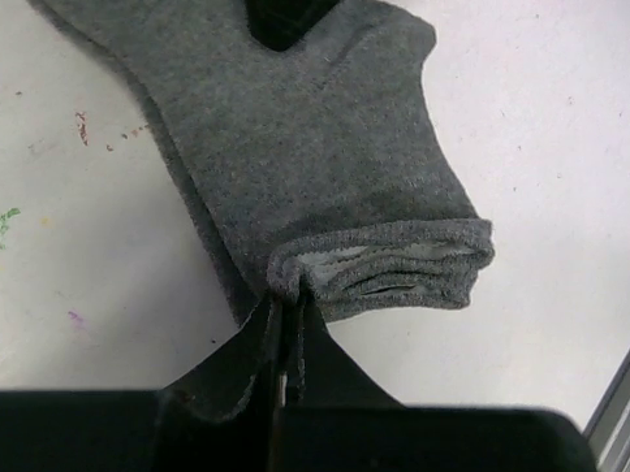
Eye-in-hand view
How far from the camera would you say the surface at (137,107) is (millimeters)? I'd estimate 144 mm.
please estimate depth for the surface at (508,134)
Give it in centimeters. The depth is 22.1 cm.
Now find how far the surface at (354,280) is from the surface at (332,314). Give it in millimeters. About 13 mm.
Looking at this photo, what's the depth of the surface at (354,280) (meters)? 0.146 m, roughly.
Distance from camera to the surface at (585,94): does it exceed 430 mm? Nope
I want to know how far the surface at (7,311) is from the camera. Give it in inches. Roughly 4.9 in from the viewpoint.
